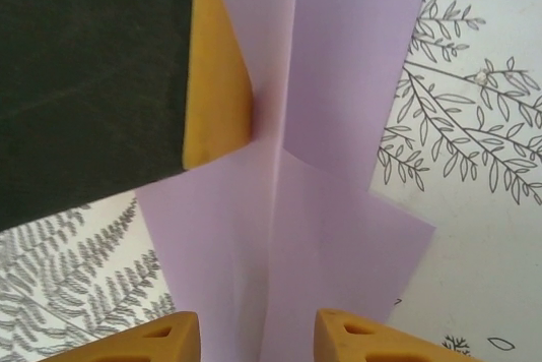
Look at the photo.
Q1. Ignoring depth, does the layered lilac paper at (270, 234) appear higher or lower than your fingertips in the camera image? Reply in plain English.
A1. In the camera image, the layered lilac paper at (270, 234) appears higher than the fingertips.

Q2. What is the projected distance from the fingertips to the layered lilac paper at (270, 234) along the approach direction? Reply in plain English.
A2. The layered lilac paper at (270, 234) lies ahead of the gripper tips, along the gripper axis, by 3.6 centimeters.

